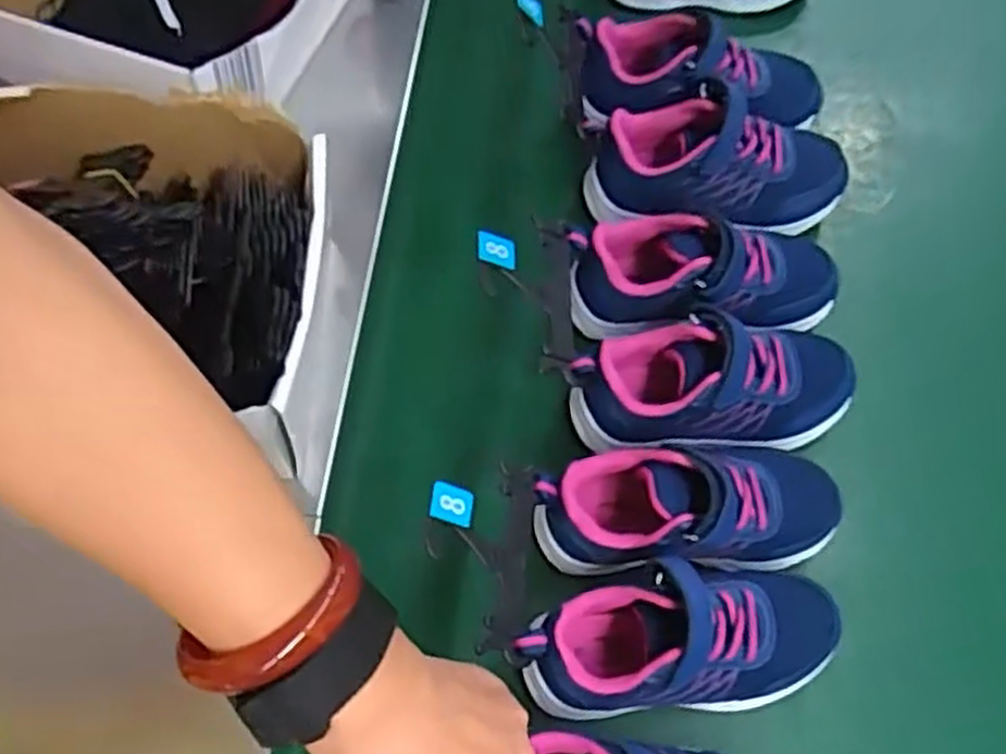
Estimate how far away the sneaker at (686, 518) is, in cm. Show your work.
Opposite edges: (533, 512), (842, 502)
True size across the view ≈ 17.0 cm
Size in pixels = √((842 − 533)² + (512 − 502)²) = 309 px
Focal length ≈ 860 px
Distance = focal length × true size ÷ size in pixels = 860 × 17.0 ÷ 309 = 47.3 cm
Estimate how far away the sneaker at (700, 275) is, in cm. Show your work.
Opposite edges: (568, 280), (838, 270)
True size across the view ≈ 16.3 cm
Size in pixels = √((838 − 568)² + (280 − 270)²) = 270 px
Distance = focal length × true size ÷ size in pixels = 860 × 16.3 ÷ 270 = 51.9 cm
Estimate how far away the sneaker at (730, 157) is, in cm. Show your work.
Opposite edges: (592, 145), (848, 165)
True size across the view ≈ 16.7 cm
Size in pixels = √((848 − 592)² + (165 − 145)²) = 257 px
Distance = focal length × true size ÷ size in pixels = 860 × 16.7 ÷ 257 = 55.9 cm
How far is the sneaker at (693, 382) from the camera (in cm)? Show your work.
Opposite edges: (566, 380), (856, 380)
True size across the view ≈ 16.9 cm
Size in pixels = 856 − 566 = 290 px
Distance = focal length × true size ÷ size in pixels = 860 × 16.9 ÷ 290 = 50.1 cm
